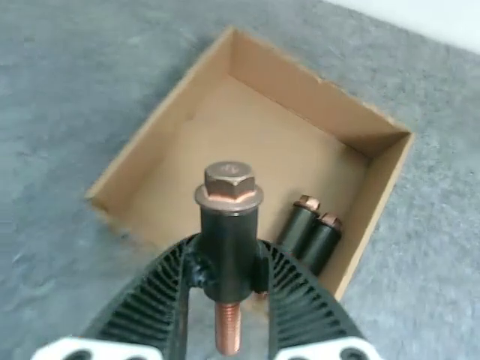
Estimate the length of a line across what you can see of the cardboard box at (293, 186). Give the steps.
True span ≈ 15.2 cm
Endpoints: (150, 115), (373, 226)
Apparent span = √((373 - 150)² + (226 - 115)²) = 249 px
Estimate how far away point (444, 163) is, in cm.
28.6
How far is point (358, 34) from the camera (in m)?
0.32
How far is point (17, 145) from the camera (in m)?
0.24
